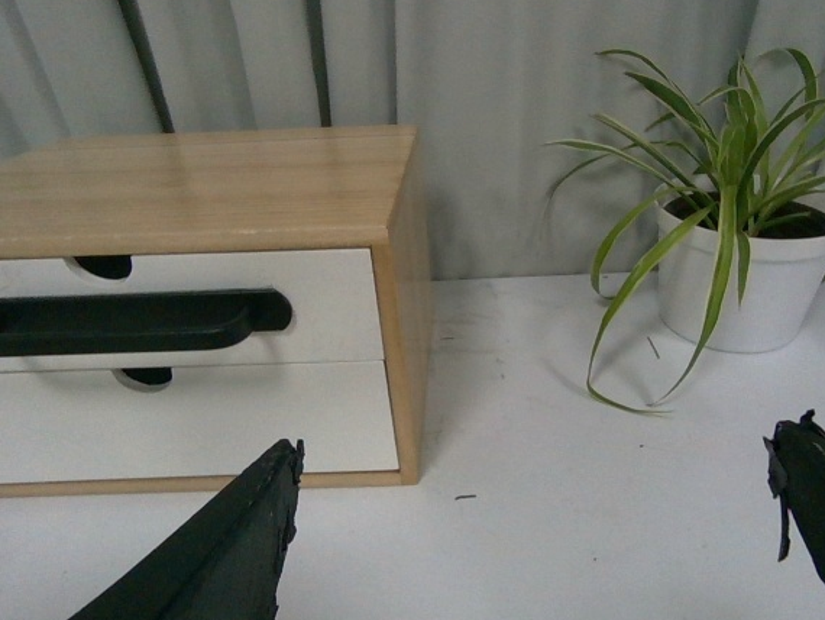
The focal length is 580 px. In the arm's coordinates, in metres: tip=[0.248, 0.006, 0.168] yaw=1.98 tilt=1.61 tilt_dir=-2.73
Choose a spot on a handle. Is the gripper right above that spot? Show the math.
Handle: pixel (138, 322)
Going straight down, the gripper lands: below the picture
Gap right in the picture ≈ -0.203 m
Gap up in the picture ≈ 0.215 m
Picture right, in the arm's axes = (cos(yaw), sin(yaw)) = (cos(1.98), sin(1.98)) = (-0.398, 0.917)
Picture up, in the arm's axes = (-sin(yaw), cos(yaw)) = (-0.917, -0.398)
Move = gap right × picture right + gap up × picture up = -0.203 × (-0.398, 0.917) + 0.215 × (-0.917, -0.398) = (-0.116, -0.272) m
Goal = tip + move = (0.248, 0.006) + (-0.116, -0.272) = (0.132, -0.266) m
Length of the move = √((-0.116)² + (-0.272)²) = 0.296 m
Lined up (within 0.02 m)? 0.296 ≥ 0.02, so no
